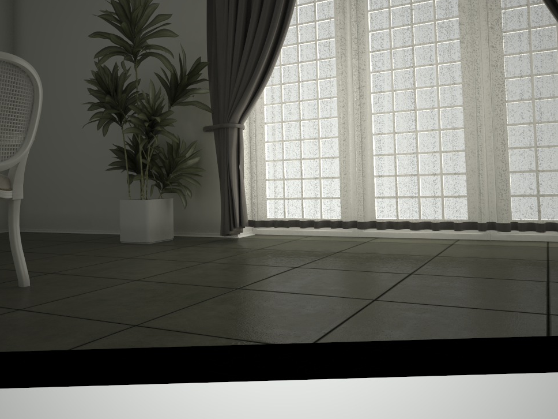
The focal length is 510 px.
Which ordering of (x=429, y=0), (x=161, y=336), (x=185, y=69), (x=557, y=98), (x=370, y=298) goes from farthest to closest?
(x=185, y=69) > (x=429, y=0) > (x=557, y=98) > (x=370, y=298) > (x=161, y=336)

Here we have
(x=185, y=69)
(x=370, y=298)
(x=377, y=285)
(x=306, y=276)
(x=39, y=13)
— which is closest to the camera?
(x=370, y=298)

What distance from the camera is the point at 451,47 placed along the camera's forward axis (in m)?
3.41

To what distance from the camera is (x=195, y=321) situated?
1.74 m

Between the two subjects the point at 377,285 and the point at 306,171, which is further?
the point at 306,171

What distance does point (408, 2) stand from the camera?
3.53 metres

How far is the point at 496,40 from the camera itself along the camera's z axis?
129 inches

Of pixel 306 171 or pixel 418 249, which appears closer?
pixel 418 249

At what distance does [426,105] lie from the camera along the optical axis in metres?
3.59

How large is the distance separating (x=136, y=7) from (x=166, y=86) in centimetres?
66

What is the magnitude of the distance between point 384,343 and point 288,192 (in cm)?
236

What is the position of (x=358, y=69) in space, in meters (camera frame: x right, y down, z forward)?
(0.60, -1.05, 3.74)

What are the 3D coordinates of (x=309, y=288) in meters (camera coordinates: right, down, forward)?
(0.13, 0.34, 2.23)

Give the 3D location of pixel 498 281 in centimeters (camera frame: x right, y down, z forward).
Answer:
(96, 31, 225)

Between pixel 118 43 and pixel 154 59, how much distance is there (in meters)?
1.00

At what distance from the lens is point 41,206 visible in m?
5.60

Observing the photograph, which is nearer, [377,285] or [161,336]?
[161,336]

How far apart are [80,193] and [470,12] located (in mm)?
4061

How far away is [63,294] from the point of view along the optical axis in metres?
2.25

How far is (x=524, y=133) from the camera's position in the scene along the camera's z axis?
3.26 meters

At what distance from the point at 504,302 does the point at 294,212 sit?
236 centimetres

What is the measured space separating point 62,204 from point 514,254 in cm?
442

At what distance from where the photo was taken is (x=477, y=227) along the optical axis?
348 cm
